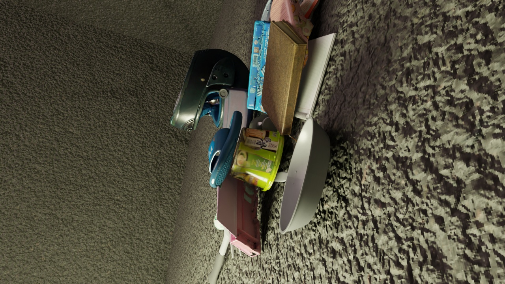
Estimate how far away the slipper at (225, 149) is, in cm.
80.5
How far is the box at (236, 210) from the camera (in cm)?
86.5
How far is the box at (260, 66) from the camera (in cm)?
100.4
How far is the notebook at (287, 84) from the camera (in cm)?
77.6
